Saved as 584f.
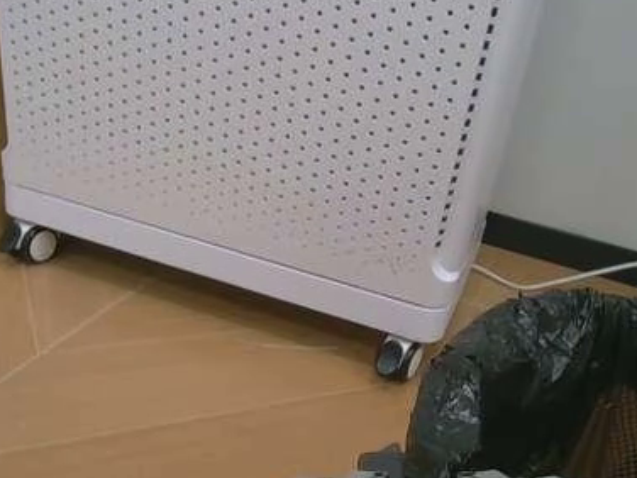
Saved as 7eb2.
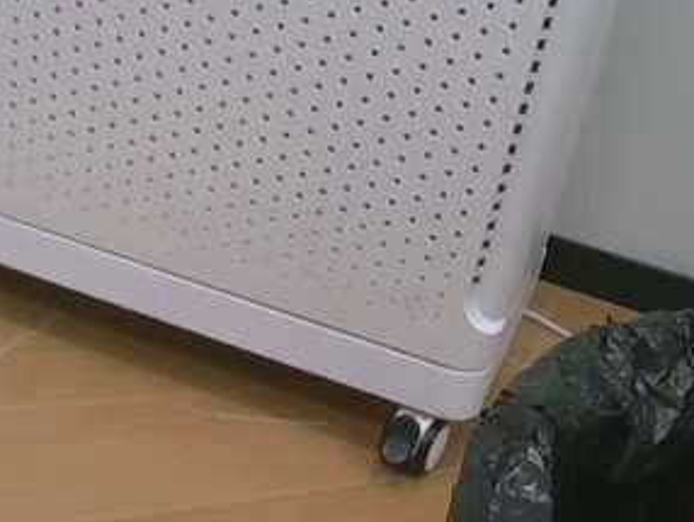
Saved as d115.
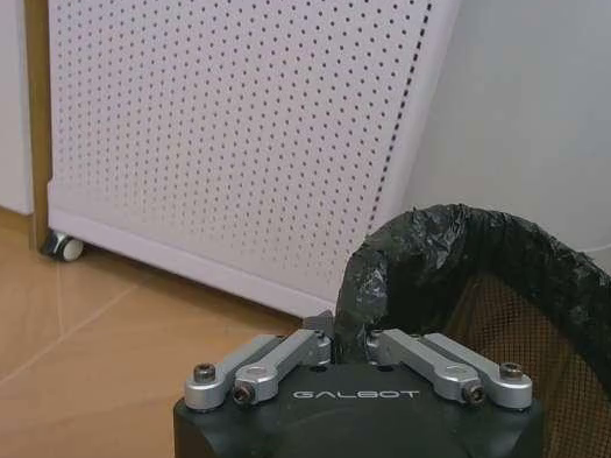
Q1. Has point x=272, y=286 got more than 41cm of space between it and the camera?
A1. yep

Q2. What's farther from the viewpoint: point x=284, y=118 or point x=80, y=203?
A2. point x=80, y=203

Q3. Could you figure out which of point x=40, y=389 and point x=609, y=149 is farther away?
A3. point x=609, y=149

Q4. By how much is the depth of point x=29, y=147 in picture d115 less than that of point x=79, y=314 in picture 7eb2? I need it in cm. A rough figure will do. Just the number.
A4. 14

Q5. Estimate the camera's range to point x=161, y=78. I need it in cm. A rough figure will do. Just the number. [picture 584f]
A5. 72

